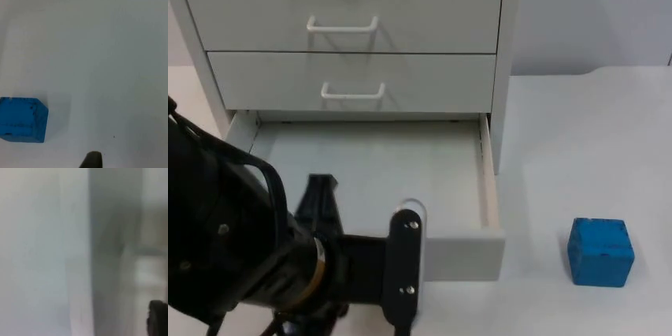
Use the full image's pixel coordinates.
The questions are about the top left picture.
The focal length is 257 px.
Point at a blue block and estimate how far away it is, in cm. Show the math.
Pixel: (19, 119)
Edges: (18, 142), (23, 97)
Size in pixels = √((23 − 18)² + (142 − 97)²) = 45 px
Real size ≈ 6.2 cm
Depth = focal length × real size / size in pixels = 257 × 6.2 / 45 = 35.4 cm
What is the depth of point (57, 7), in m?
0.446
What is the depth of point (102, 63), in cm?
40.4
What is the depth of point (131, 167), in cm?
34.6
